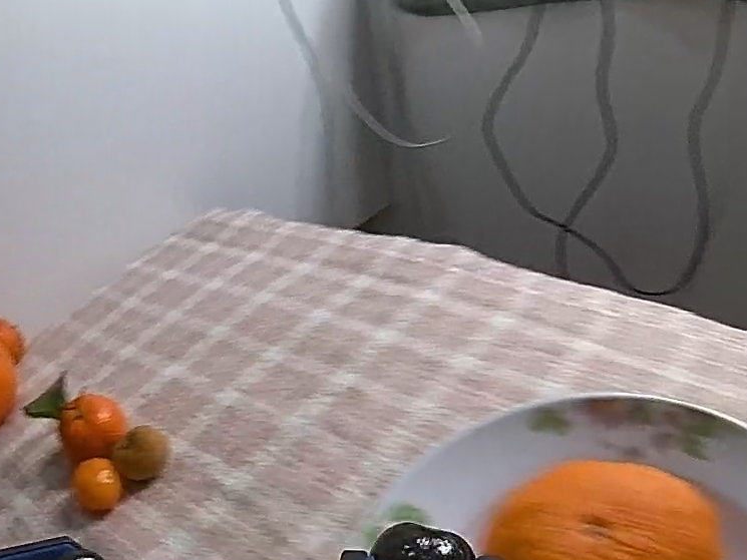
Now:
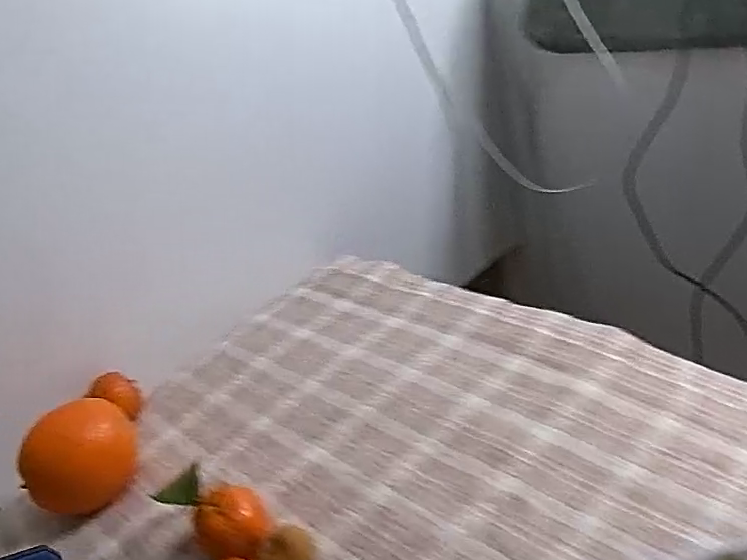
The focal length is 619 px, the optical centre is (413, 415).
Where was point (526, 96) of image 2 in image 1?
[395, 60]
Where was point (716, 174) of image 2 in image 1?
[573, 119]
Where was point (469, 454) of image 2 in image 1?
[313, 358]
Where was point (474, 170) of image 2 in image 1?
[344, 130]
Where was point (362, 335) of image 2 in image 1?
[224, 270]
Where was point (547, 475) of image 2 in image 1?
[385, 369]
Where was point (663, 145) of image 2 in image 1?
[522, 95]
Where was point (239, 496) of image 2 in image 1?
[98, 402]
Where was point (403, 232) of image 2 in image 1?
[274, 190]
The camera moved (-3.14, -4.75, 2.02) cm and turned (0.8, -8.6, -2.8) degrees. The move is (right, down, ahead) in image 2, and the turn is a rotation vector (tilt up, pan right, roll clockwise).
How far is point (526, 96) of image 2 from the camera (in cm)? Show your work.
Same point in image 1: (395, 60)
Lens distortion: too large to triangulate
Depth ≈ 59.6 cm
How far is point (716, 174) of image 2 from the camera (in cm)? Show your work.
Same point in image 1: (573, 119)
Lens distortion: too large to triangulate
Depth ≈ 48.3 cm
